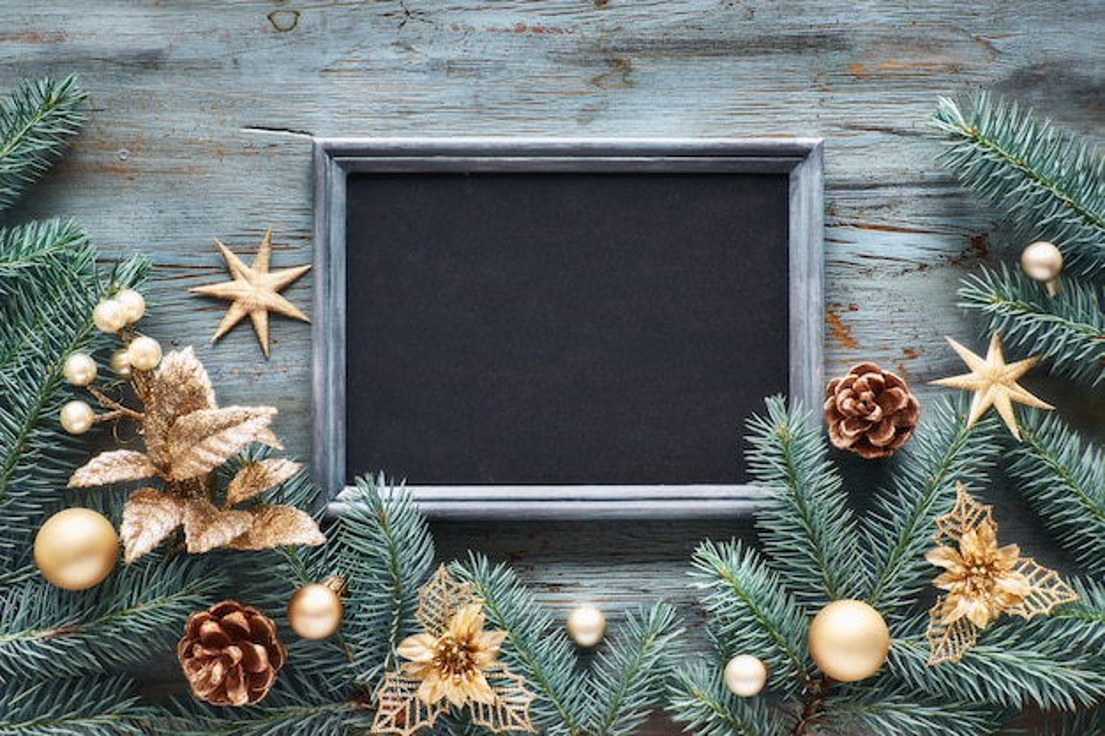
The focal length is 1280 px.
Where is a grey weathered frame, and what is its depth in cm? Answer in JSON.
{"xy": [560, 159], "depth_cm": 66.3}
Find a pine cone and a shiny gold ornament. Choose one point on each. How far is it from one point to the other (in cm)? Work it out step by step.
Pine cone: pixel (230, 653), depth ≈ 60.7 cm
Shiny gold ornament: pixel (196, 466), depth ≈ 61.3 cm
Offset across the image ≈ 9.0 cm
Depth offset = 61.3 - 60.7 = 0.6 cm
Distance = √(offset across the image² + depth offset²) = √(9.0² + 0.6²) = 9.0 cm
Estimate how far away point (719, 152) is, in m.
0.662
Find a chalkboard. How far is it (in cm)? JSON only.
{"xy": [560, 318], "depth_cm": 67.1}
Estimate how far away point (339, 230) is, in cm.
66.1
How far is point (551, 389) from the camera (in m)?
0.671
